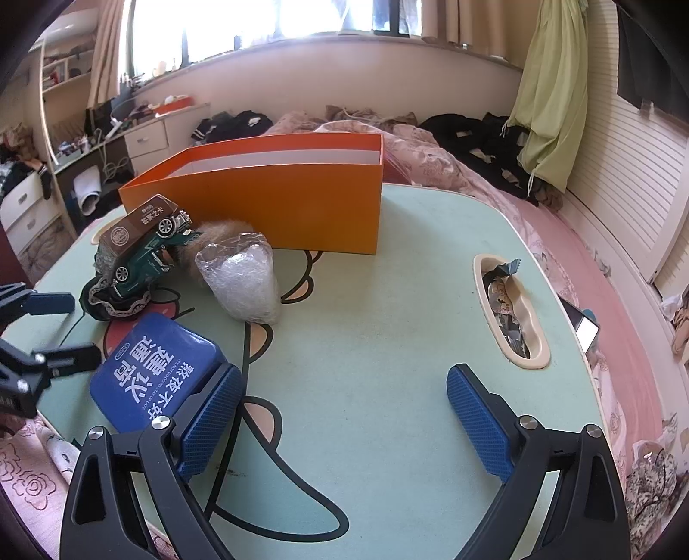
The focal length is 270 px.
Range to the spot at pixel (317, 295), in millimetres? 159
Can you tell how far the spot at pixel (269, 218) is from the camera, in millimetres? 177
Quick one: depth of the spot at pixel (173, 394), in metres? 0.084
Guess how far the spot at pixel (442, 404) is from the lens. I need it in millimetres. 106
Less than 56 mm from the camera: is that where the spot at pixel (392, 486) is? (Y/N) N
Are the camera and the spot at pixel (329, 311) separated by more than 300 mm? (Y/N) N
